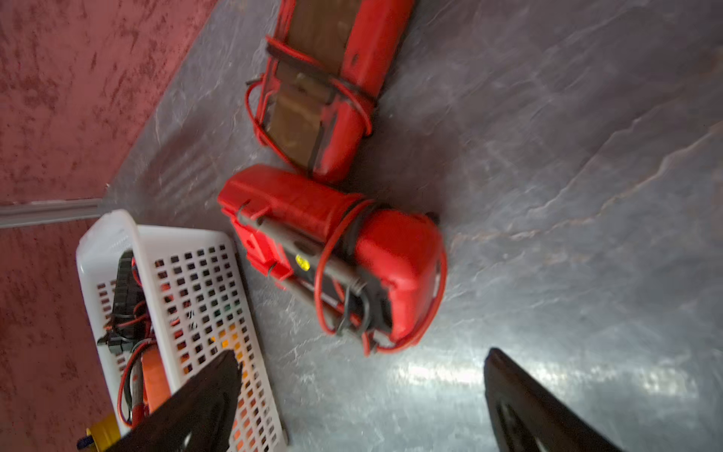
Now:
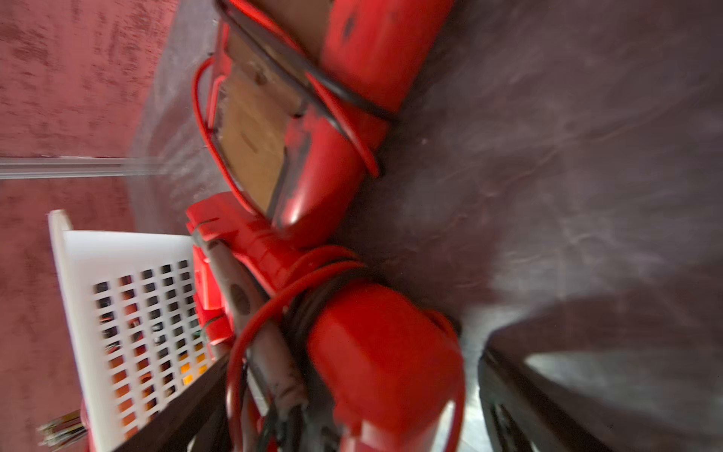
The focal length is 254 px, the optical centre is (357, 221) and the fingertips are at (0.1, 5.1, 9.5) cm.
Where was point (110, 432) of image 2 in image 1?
[179, 377]
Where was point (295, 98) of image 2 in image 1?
[324, 95]
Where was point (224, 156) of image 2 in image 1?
[272, 140]
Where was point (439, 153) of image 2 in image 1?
[399, 120]
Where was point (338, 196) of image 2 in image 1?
[351, 148]
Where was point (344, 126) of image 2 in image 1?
[356, 104]
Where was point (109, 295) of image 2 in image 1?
[166, 270]
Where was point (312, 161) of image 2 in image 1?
[338, 127]
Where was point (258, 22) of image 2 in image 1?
[300, 58]
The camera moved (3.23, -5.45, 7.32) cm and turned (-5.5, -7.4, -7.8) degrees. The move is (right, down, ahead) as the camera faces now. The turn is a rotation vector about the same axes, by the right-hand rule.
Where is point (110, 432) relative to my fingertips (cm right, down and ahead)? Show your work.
Match in image 1: (179, 377)
Lens distortion: small
Without the rotation = (179, 377) rotated by (5.5, 7.4, 7.8) degrees = (216, 315)
Shift in y = 315 - 432 = -117 px
Pixels from centre = 315 - 221 = 94 px
Depth = (focal length * move down - pixels from centre * move ahead) / shift = (254 * (-5.45) - 94 * 7.32) / (-117) = (-1384.3 - 688.08) / (-117) = -2072.38 / (-117) = 17.7 cm
Right of the camera ≈ -17.3 cm
Down from the camera ≈ 13.8 cm
From the fingertips = (right, down, depth) - fingertips = (-17.3, 13.8, 17.7) - (0.1, 5.1, 9.5) = (-17.4, 8.7, 8.2) cm
Between the fingers? no
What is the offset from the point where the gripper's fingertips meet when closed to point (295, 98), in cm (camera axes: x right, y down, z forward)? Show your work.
Match in image 1: (324, 95)
Lens distortion: small
Without the rotation = (324, 95) rotated by (5.5, 7.4, 7.8) degrees = (376, 62)
Shift in x = 376 - 295 = 81 px
Pixels from centre = 376 - 357 = 19 px
Depth = (focal length * move right - pixels from centre * move ahead) / shift = (254 * 3.23 - 19 * 7.32) / 81 = (820.42 - 139.08) / 81 = 681.34 / 81 = 8.4 cm
Right of the camera ≈ -2.1 cm
Down from the camera ≈ -3.8 cm
From the fingertips = (right, down, depth) - fingertips = (-2.1, -3.8, 8.4) - (0.1, 5.1, 9.5) = (-2.2, -8.9, -1.1) cm
Between the fingers? no
